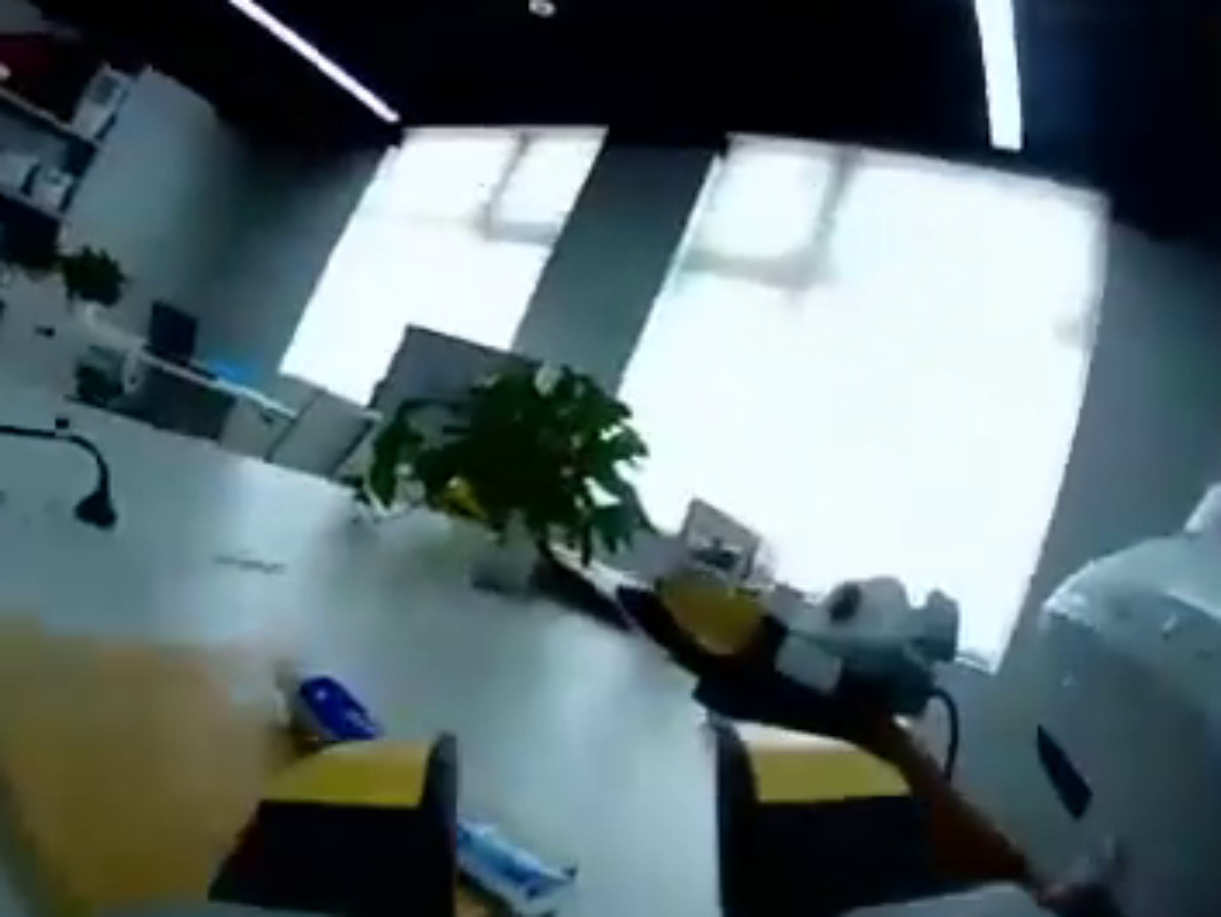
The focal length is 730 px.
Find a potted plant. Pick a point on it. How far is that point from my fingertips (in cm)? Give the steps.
Where the fingertips would meet: at (541, 710), depth: about 12.4 cm
Potted plant: at (534, 451), depth: about 116.9 cm
Forward = object depth - fingertip depth = 116.9 - 12.4 = 104.5 cm
Right of the fingertips: about -3.2 cm
Down from the fingertips: about -1.5 cm
Straight-line distance = sqrt(forward^2 + right^2 + down^2) = sqrt(104.5^2 + (-3.2)^2 + (-1.5)^2) = 104.6 cm
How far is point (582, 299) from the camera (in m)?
3.40
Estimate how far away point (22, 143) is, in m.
3.46
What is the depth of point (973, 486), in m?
2.29
